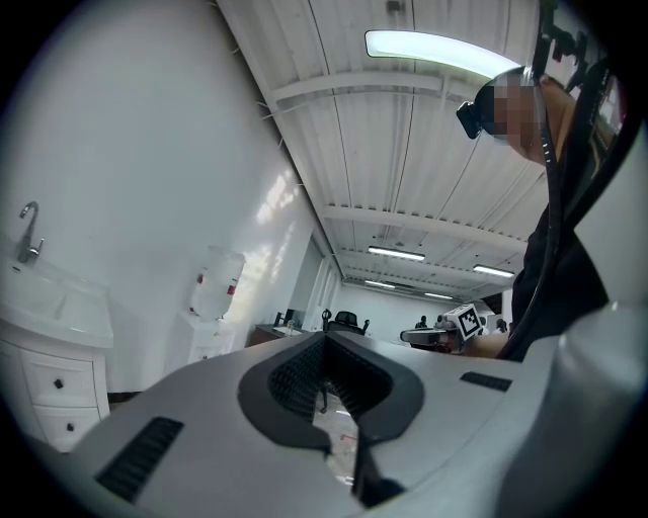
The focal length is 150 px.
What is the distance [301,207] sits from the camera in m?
2.412

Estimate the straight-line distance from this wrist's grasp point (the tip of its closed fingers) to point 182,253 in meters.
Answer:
1.272

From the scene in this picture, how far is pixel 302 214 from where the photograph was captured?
2493 millimetres

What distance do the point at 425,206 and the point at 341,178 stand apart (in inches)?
54.75

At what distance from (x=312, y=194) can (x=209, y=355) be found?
2.367 m

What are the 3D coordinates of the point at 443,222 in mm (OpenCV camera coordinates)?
(2043, -597, 2178)

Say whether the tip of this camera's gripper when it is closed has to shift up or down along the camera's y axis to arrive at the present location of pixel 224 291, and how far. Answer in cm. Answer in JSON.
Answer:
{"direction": "down", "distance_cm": 16.5}

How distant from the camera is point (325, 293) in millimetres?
4422

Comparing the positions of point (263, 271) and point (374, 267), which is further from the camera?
point (374, 267)

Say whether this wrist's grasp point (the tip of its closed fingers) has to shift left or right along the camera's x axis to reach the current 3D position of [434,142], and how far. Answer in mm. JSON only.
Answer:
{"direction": "right", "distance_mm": 1169}

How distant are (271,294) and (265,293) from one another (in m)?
0.156

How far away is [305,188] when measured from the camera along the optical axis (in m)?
2.415

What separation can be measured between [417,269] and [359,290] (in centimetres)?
186.3

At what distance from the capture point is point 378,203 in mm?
2396

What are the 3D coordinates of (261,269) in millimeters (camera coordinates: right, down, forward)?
(-753, 153, 1770)

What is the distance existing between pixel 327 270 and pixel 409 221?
2645mm

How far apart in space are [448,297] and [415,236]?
3135 millimetres

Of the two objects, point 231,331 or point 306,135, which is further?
point 306,135

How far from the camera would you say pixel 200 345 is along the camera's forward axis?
651 mm

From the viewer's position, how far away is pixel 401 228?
275.9 centimetres

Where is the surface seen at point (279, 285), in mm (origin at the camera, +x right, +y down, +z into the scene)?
(-657, 432, 2212)

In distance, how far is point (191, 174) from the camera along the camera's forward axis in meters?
0.799

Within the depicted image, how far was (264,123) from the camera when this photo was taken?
4.153ft

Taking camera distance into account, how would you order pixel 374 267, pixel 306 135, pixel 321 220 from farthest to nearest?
pixel 374 267, pixel 321 220, pixel 306 135

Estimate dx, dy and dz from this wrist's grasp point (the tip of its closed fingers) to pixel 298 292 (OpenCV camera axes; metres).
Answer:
(-0.589, 0.759, 3.257)

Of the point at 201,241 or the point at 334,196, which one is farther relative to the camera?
the point at 334,196

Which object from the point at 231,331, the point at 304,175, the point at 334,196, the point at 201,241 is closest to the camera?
the point at 231,331
